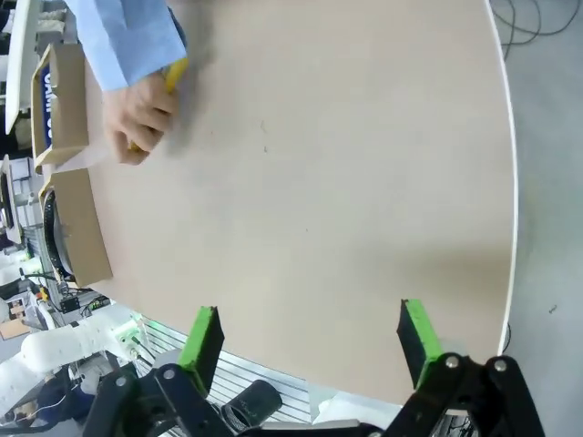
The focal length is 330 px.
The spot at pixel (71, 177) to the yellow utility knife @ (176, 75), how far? Roughly 39.6 centimeters.
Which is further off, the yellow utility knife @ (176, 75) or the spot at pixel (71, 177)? It's the spot at pixel (71, 177).
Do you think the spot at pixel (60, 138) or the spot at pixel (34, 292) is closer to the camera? That would be the spot at pixel (60, 138).
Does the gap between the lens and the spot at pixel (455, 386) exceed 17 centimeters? Nope
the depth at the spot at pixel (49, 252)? Close to 59.9 centimeters.
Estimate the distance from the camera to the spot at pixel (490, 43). Roughly 18.7 centimeters from the viewpoint.
